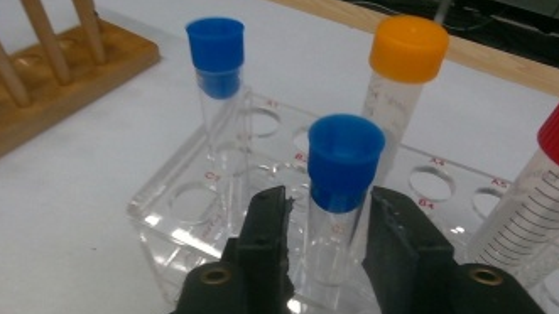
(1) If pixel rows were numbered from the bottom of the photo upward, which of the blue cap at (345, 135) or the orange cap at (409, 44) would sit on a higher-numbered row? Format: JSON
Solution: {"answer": "the orange cap"}
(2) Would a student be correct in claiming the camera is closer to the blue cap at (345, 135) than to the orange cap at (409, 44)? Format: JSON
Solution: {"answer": "yes"}
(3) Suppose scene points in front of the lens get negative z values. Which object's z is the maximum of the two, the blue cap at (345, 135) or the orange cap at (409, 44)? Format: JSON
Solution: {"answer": "the blue cap"}
